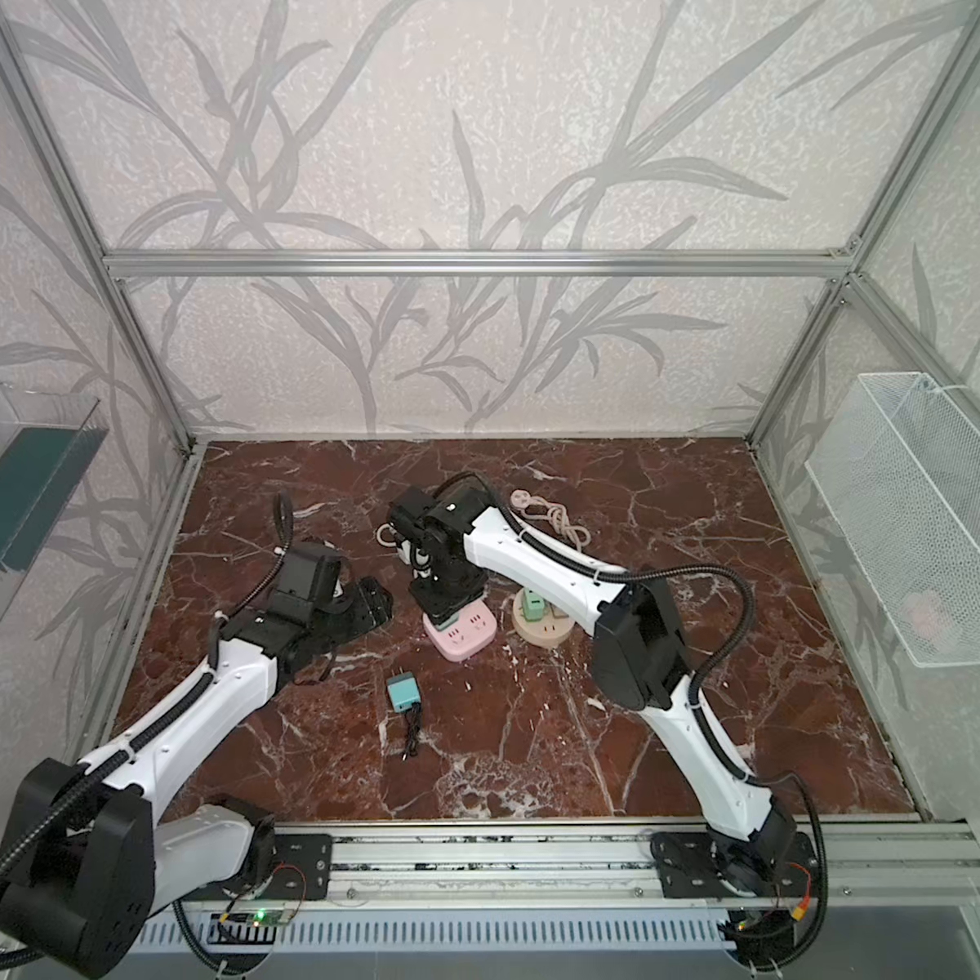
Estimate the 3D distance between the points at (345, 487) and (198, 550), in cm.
28.7
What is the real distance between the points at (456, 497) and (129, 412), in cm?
71.4
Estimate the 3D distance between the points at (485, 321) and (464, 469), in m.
0.288
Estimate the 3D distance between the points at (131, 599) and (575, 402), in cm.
91.6
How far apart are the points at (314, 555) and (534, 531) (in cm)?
24.3
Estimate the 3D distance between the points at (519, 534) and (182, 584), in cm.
66.0
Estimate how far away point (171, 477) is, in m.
1.246
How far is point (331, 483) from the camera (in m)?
1.167
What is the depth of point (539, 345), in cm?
112.3
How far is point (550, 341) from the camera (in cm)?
112.0
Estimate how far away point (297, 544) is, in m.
0.691
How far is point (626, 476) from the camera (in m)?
1.185
